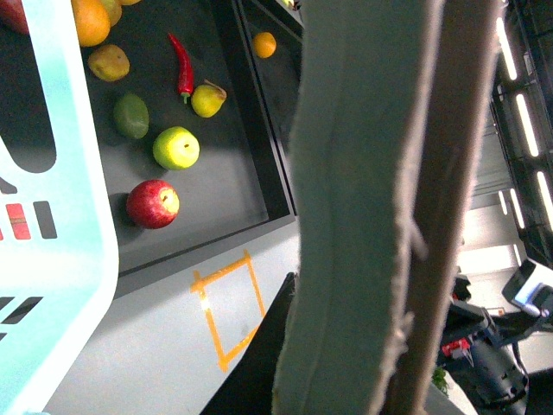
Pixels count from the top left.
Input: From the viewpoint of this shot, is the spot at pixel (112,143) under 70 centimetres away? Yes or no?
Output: yes
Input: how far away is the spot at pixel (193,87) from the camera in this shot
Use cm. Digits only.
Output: 77.3
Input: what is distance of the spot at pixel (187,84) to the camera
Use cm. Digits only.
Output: 74.9
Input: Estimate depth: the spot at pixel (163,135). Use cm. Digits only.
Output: 62.9
